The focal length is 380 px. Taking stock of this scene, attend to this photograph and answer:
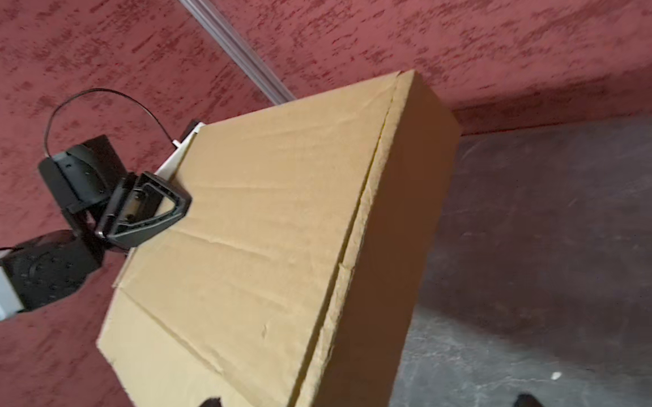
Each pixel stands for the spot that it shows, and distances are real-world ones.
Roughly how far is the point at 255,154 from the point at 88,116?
2.112 ft

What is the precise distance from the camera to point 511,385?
1.053ft

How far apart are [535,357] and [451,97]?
15.39 inches

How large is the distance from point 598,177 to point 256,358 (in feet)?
1.287

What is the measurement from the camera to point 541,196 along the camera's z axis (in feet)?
1.387

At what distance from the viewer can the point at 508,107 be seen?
0.531 m

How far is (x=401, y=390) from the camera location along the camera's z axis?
40.0 centimetres

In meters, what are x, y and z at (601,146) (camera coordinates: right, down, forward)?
(0.312, -0.061, 0.402)

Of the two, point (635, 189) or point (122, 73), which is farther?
point (122, 73)

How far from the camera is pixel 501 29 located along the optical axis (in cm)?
44.1

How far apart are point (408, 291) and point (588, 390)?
0.701ft

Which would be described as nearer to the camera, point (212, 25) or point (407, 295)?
point (407, 295)

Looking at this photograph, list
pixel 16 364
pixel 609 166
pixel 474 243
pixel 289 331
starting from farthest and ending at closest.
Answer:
pixel 16 364, pixel 474 243, pixel 609 166, pixel 289 331

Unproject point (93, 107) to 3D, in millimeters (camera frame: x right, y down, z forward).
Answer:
(-436, -172, 771)

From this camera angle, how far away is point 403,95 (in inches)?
7.04

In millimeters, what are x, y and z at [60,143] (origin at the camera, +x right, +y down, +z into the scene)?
(-480, -103, 749)

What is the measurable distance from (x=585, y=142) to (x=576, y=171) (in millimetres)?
42

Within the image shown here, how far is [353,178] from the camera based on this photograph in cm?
17.9

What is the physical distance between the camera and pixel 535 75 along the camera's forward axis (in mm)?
461

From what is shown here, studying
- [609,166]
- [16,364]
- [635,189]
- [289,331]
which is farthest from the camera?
[16,364]

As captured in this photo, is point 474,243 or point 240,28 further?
point 240,28

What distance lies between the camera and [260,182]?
0.825 ft

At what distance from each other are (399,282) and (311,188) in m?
0.065
